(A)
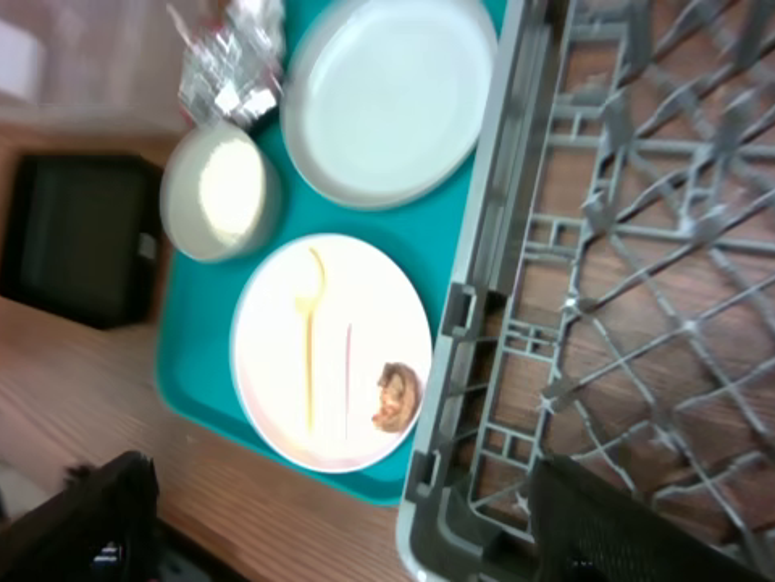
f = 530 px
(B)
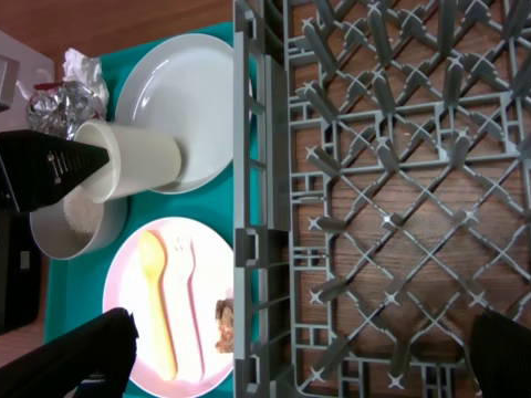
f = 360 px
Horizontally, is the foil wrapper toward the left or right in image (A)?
left

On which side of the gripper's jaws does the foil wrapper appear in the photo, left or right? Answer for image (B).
left

